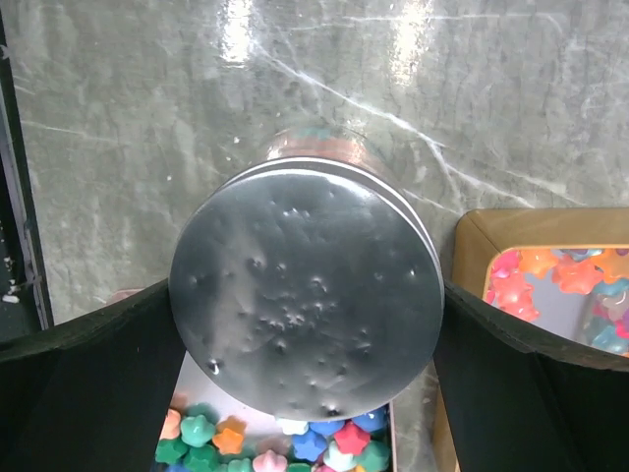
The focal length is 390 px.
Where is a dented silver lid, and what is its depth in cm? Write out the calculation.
Position in the image: (305, 295)
Opposite edges: (234, 177), (382, 405)
Span in pixels = √((382 - 234)² + (405 - 177)²) = 272 px
Real span ≈ 8.3 cm
Depth = focal length × real span / span in pixels = 390 × 8.3 / 272 = 11.9 cm
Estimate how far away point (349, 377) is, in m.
0.119
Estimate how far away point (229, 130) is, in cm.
20.1
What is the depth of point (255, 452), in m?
0.276
